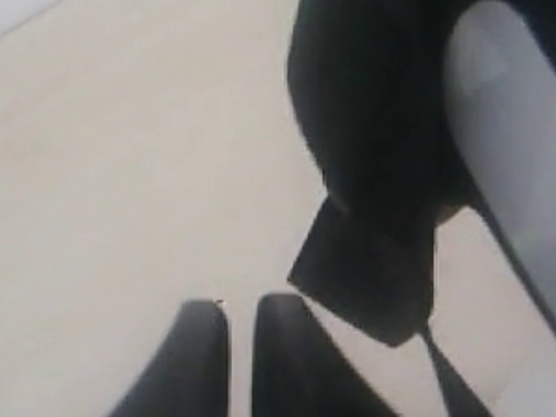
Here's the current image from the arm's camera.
Tell me if the spot at pixel (178, 52) is nearer to the camera than 100 cm.
Answer:
yes
Between the spot at pixel (269, 215) and the spot at pixel (97, 373), what's the distance in cm?
Answer:
11.7 cm
Looking at this photo, what's the depth of the spot at pixel (50, 416) in cm?
Answer:
45.2 cm
Please tell me the depth of the spot at pixel (269, 215) as seen from the camera. In cm, please.
Answer:
47.3 cm
Of the spot at pixel (525, 404) and the spot at pixel (43, 147), which sits deeper in the scene?
Answer:
the spot at pixel (43, 147)
What's the z-distance of the spot at pixel (117, 160) from the camera in cm?
Answer:
50.0 cm
Estimate the distance from the camera to the spot at pixel (97, 373). In cm, please.
Answer:
45.6 cm
